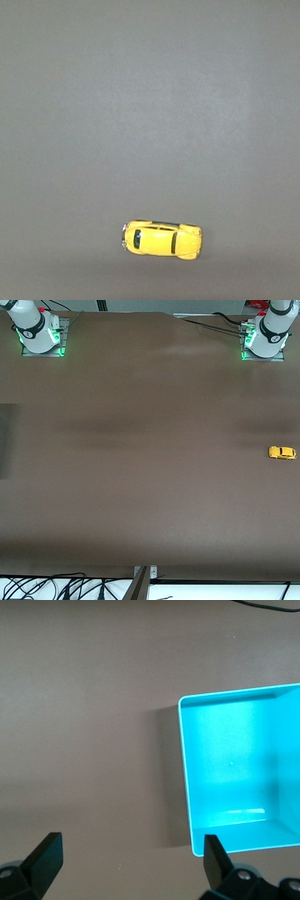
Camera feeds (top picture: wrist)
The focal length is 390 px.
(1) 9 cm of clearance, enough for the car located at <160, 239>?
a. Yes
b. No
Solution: a.
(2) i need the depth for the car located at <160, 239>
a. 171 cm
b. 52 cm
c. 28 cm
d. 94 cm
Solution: b.
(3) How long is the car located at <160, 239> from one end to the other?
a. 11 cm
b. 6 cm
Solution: a.
